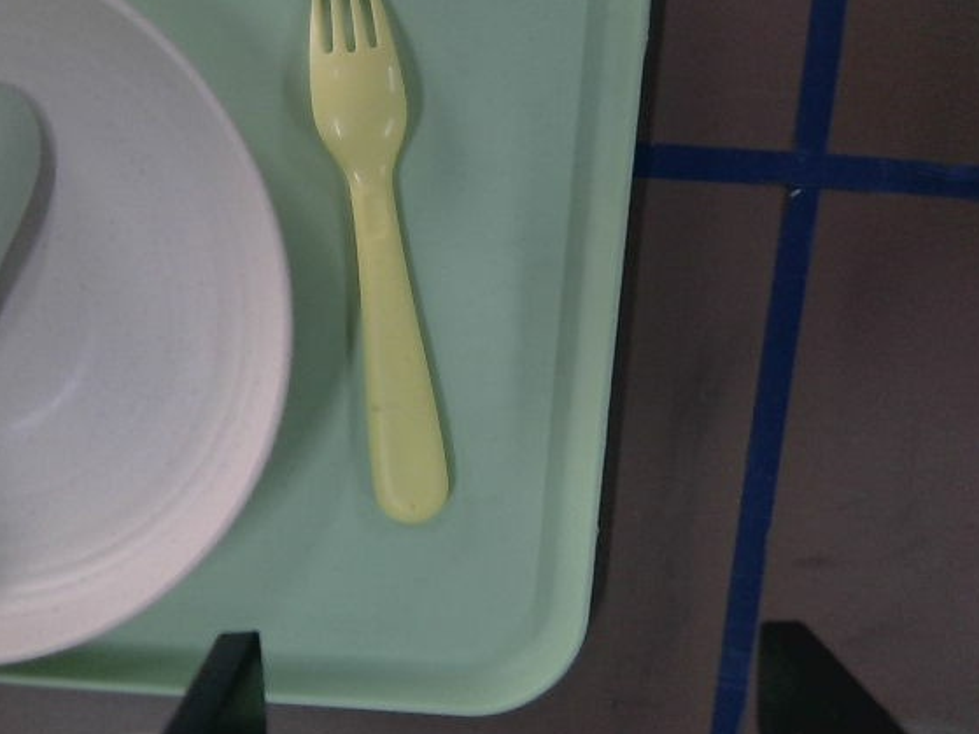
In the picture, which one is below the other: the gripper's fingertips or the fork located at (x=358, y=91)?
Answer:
the gripper's fingertips
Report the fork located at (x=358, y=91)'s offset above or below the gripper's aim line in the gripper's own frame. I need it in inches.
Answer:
up by 5
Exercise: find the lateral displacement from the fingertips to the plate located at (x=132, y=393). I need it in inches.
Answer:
left by 4
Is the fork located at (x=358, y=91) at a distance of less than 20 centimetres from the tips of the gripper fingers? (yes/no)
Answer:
yes
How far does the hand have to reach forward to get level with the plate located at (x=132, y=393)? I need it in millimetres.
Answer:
84
